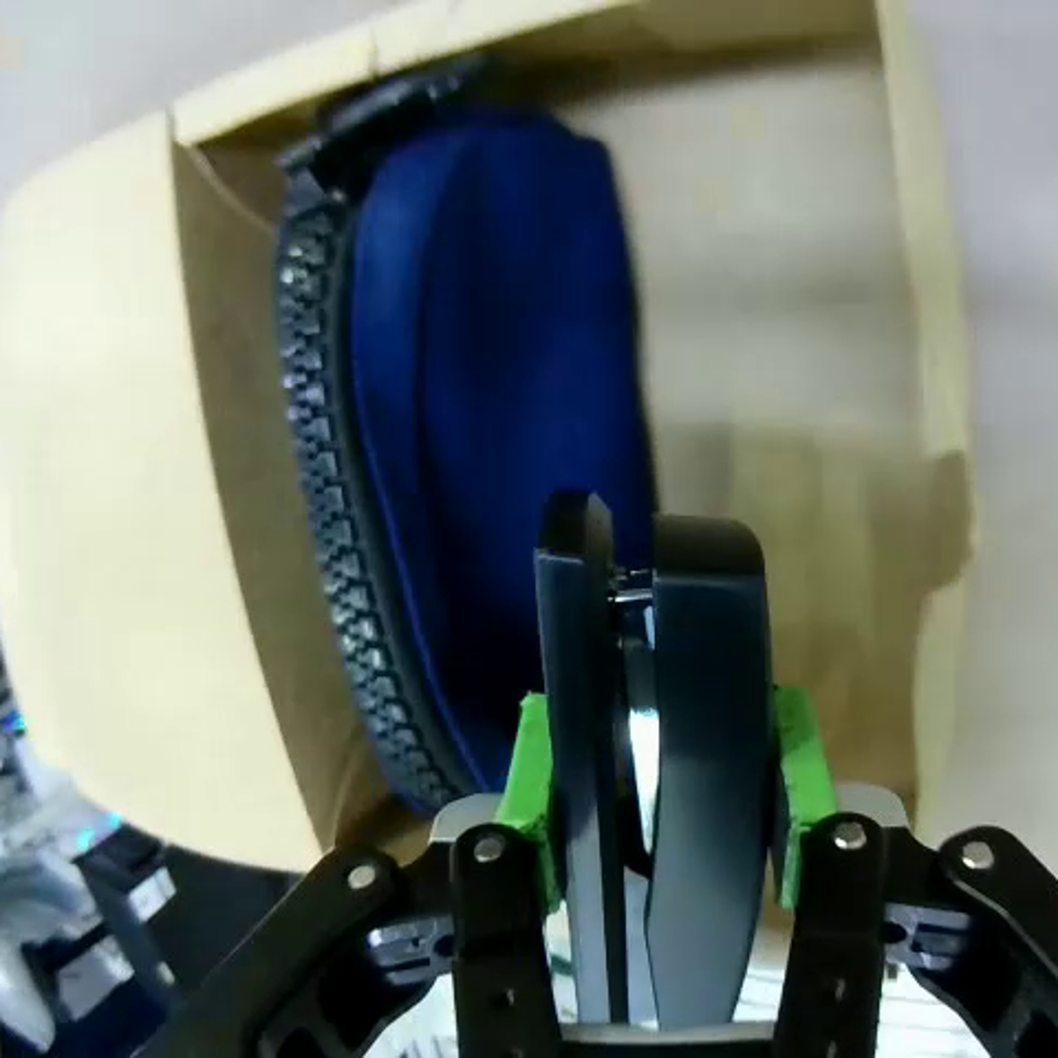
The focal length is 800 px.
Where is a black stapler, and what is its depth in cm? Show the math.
Pixel: (677, 642)
Endpoints: (554, 765), (776, 749)
Size in pixels = sqrt((776 - 554)**2 + (765 - 749)**2) = 223 px
Actual size ~ 3.9 cm
Depth = focal length * actual size / size in pixels = 800 * 3.9 / 223 = 14.0 cm
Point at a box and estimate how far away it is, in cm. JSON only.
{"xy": [922, 289], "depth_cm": 20.2}
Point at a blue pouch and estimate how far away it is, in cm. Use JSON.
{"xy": [494, 373], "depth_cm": 19.5}
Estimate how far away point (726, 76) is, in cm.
20.0
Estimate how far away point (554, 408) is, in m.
0.211
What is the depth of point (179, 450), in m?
0.203
